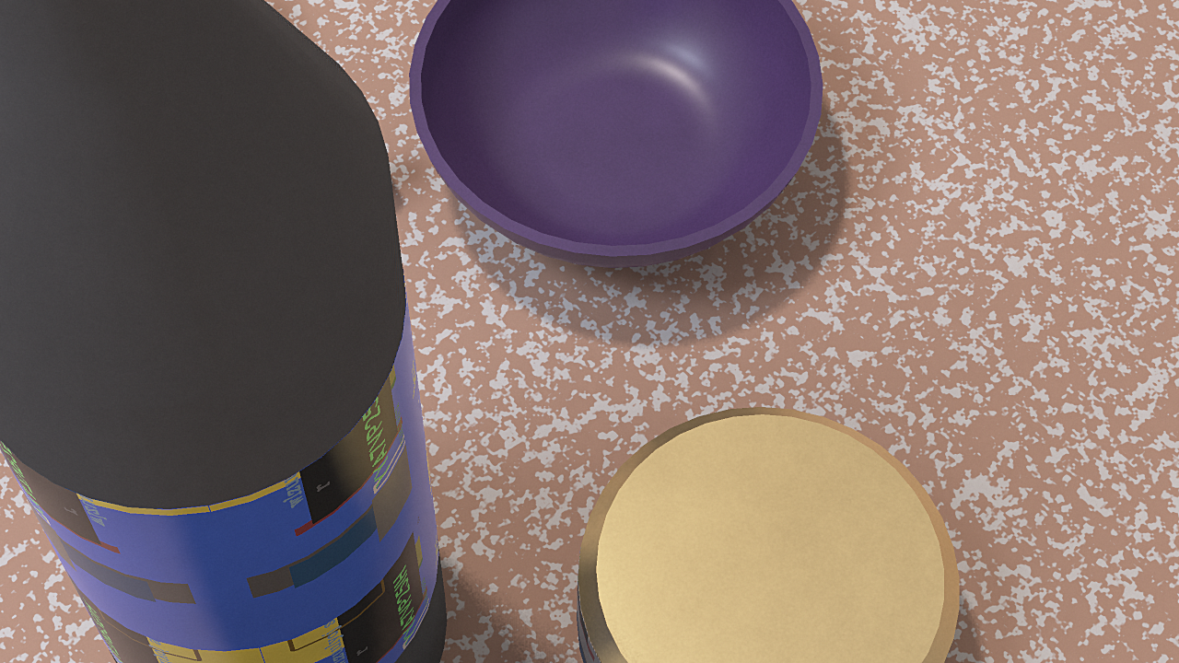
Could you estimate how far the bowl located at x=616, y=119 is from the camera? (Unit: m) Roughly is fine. Maybe 0.55 metres.
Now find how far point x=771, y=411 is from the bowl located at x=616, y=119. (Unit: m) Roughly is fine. Straight line: 0.11 metres.
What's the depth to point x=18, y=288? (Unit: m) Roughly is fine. The camera is 0.30 metres from point x=18, y=288.
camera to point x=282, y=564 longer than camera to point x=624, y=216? no
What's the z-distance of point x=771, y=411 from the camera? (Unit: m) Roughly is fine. 0.48 metres from the camera.
